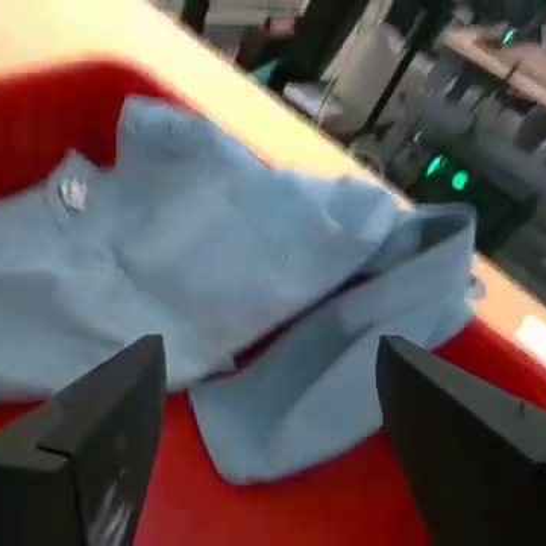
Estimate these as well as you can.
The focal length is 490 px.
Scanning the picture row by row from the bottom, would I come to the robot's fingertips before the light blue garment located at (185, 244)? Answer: yes
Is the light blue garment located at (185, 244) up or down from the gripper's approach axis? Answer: down
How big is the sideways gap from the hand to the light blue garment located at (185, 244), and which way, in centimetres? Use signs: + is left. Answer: 5.1
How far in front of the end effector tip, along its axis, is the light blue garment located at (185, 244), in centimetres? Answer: 35.1
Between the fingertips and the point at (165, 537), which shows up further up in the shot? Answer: the fingertips
